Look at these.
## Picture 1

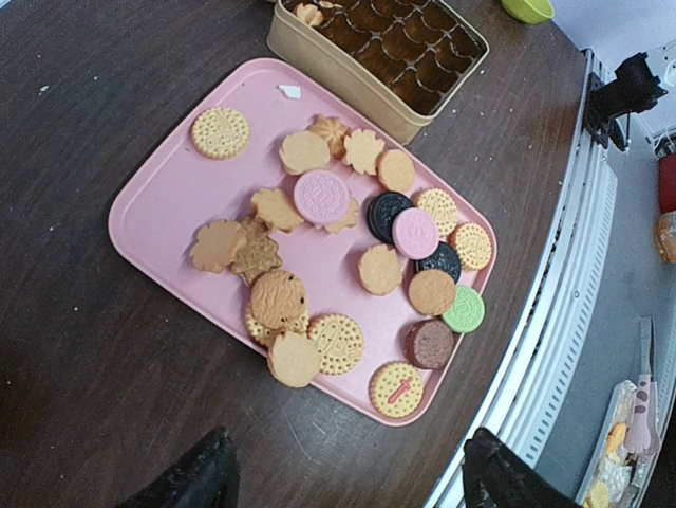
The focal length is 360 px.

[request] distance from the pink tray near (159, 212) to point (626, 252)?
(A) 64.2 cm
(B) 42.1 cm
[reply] (A) 64.2 cm
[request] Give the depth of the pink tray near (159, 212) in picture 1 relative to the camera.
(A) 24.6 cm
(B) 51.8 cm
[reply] (A) 24.6 cm
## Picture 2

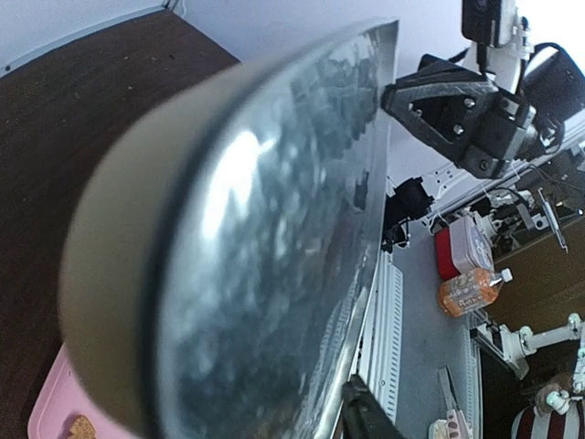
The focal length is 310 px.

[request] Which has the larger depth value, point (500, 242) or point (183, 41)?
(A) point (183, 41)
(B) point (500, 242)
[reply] (B) point (500, 242)
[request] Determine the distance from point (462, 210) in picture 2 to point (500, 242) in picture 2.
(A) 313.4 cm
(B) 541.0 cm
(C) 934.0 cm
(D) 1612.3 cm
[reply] (A) 313.4 cm
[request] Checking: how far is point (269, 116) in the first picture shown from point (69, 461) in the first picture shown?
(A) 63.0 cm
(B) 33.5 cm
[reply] (B) 33.5 cm
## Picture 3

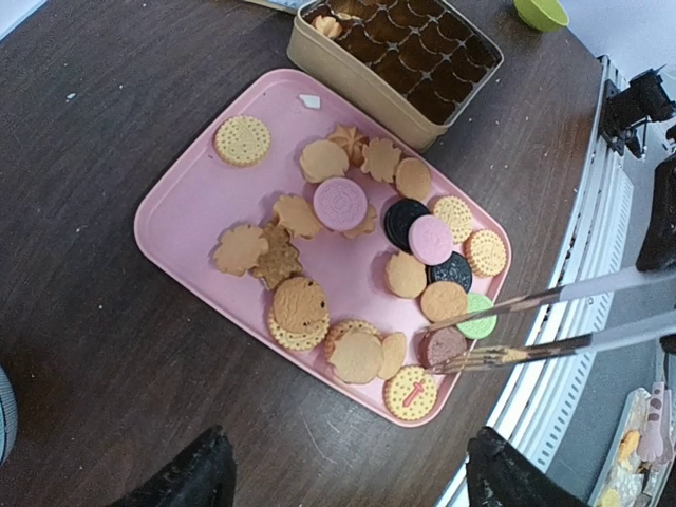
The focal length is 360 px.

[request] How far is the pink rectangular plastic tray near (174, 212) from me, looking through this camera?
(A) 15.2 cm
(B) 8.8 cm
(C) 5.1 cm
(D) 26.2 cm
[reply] (D) 26.2 cm
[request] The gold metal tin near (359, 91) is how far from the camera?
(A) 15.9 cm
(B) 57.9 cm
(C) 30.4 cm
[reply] (C) 30.4 cm
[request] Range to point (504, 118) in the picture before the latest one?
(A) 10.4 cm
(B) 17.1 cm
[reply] (B) 17.1 cm
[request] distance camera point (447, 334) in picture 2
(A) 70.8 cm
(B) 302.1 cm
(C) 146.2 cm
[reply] (A) 70.8 cm
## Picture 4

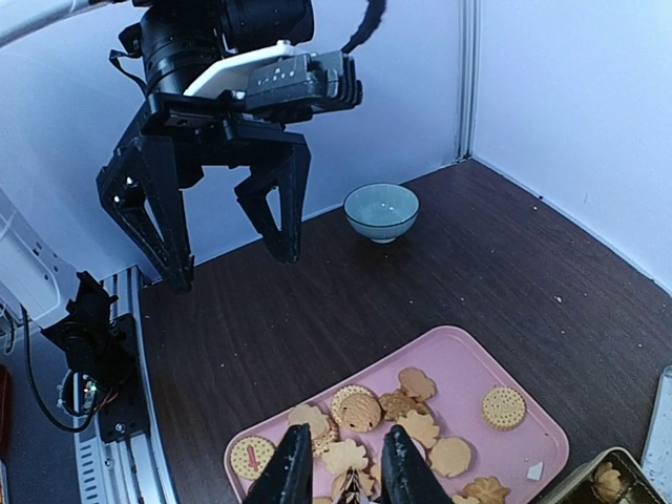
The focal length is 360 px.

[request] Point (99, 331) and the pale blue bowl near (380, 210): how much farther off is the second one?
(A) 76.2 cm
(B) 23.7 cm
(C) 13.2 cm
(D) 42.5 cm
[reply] (B) 23.7 cm
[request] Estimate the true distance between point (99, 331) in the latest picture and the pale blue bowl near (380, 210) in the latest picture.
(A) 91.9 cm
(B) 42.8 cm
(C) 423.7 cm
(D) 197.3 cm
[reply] (B) 42.8 cm
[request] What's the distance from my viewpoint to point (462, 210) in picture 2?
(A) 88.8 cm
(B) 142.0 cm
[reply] (A) 88.8 cm
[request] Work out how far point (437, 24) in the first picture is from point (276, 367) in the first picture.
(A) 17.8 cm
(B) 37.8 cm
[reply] (B) 37.8 cm
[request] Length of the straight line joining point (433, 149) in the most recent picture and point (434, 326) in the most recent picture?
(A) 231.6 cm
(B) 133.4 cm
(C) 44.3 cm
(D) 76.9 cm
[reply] (C) 44.3 cm
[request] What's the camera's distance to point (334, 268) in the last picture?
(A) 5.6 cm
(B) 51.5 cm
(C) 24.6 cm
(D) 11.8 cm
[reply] (B) 51.5 cm
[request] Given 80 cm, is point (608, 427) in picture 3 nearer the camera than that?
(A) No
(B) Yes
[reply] (B) Yes
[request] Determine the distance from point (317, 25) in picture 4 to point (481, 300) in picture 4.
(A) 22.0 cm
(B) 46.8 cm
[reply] (B) 46.8 cm
